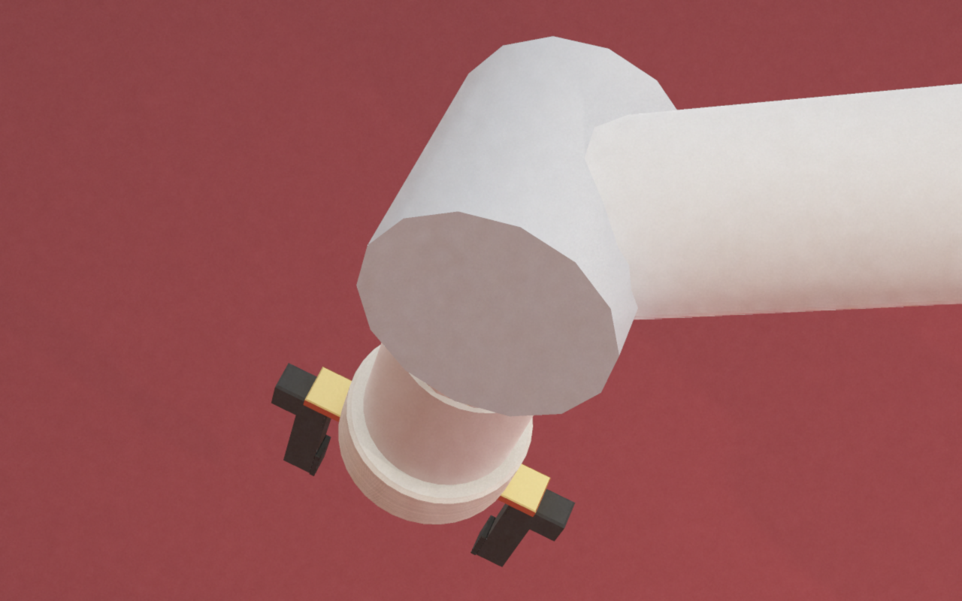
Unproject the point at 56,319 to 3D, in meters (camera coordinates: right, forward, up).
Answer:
(-0.243, 0.909, -0.011)

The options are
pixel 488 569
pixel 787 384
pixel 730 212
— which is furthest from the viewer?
pixel 787 384

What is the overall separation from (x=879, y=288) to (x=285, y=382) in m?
0.275

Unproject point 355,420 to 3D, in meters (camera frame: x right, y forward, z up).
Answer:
(-0.047, 0.592, -0.045)

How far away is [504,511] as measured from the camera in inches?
25.10

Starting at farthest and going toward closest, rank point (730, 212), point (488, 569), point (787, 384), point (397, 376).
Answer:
point (787, 384), point (488, 569), point (397, 376), point (730, 212)

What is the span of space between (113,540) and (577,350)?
1.403ft

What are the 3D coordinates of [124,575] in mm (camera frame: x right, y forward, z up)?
(-176, 785, -136)

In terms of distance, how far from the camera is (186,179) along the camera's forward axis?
997mm

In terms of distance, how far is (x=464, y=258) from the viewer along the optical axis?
435 millimetres

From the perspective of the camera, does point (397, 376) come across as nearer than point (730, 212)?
No

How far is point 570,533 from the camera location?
2.650 feet

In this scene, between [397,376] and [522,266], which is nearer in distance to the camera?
[522,266]

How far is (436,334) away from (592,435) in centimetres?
40.6

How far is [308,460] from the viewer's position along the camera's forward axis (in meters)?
0.675

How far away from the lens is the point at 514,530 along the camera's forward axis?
0.649 m

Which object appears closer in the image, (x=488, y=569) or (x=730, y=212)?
(x=730, y=212)

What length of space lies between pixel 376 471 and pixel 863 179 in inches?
9.39

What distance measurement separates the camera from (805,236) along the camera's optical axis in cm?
42.3

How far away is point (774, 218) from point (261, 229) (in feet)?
1.907

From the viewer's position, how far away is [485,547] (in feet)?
2.212

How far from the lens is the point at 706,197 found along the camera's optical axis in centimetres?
43.0

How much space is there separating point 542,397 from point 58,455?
44.9 cm
